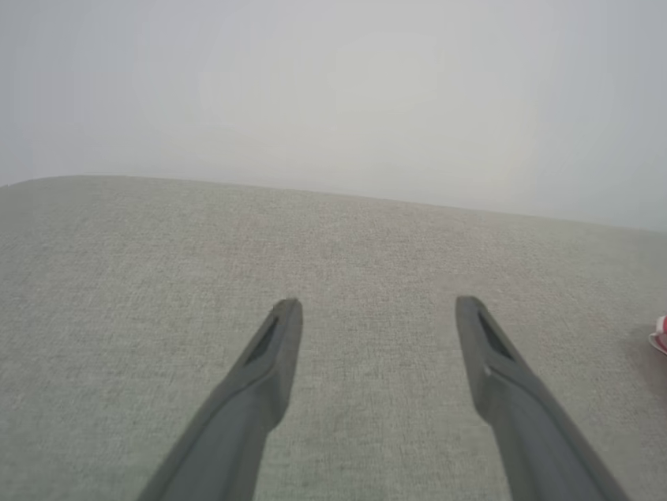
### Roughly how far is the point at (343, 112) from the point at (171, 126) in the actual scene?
9.1 in.

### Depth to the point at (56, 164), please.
22.3 in.

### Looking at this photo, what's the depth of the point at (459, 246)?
13.1 in.

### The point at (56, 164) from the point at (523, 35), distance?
26.0 in.

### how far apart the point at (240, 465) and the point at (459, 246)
11.7 in.

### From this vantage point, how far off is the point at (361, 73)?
19.8 in.

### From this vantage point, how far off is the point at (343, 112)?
21.0 in.

